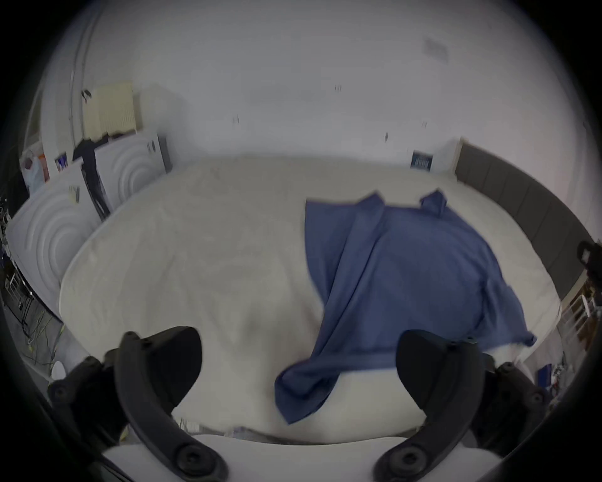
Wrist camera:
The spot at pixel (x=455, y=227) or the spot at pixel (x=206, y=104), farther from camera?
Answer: spot at pixel (x=206, y=104)
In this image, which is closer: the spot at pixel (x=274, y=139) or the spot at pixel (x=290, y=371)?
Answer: spot at pixel (x=290, y=371)
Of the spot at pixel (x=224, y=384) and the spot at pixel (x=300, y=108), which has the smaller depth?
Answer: spot at pixel (x=224, y=384)
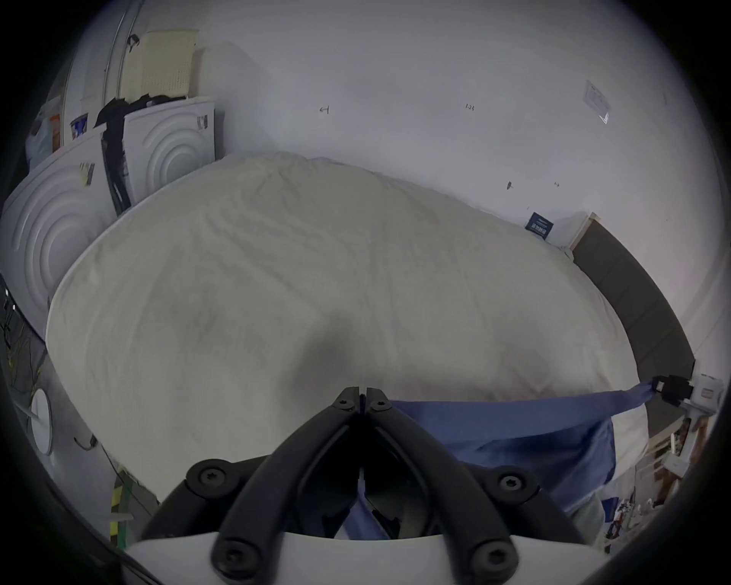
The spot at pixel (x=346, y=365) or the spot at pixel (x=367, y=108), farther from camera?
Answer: spot at pixel (x=367, y=108)
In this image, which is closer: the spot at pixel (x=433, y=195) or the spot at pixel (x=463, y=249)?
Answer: spot at pixel (x=463, y=249)
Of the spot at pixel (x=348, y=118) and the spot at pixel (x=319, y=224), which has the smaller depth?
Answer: spot at pixel (x=319, y=224)
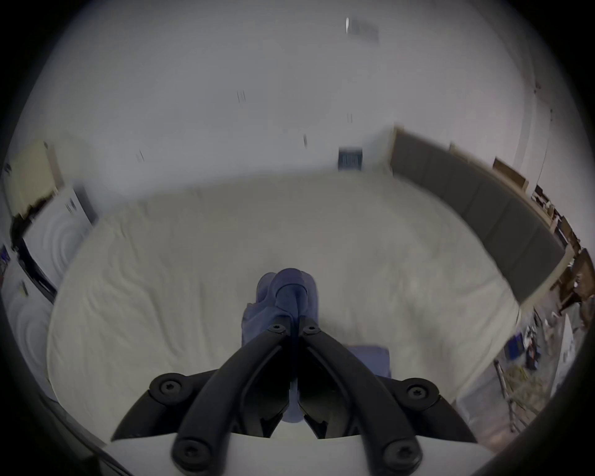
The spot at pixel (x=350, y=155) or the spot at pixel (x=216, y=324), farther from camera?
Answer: spot at pixel (x=350, y=155)
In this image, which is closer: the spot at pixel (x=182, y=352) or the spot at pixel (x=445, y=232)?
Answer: spot at pixel (x=182, y=352)
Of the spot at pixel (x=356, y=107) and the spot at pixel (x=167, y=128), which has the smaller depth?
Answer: spot at pixel (x=167, y=128)
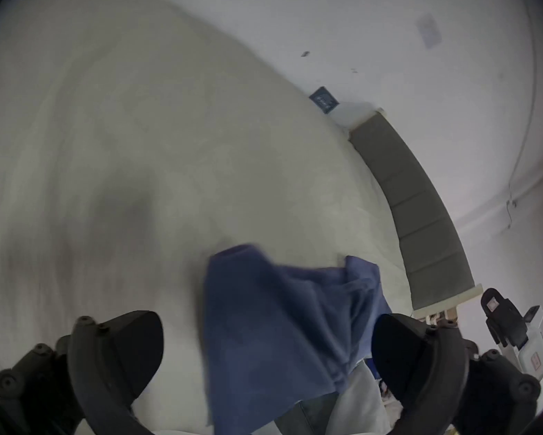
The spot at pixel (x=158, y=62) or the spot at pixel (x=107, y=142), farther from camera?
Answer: spot at pixel (x=158, y=62)
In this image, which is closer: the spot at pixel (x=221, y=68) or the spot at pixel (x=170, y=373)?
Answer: spot at pixel (x=170, y=373)
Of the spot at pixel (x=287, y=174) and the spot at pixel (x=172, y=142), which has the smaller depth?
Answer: spot at pixel (x=172, y=142)
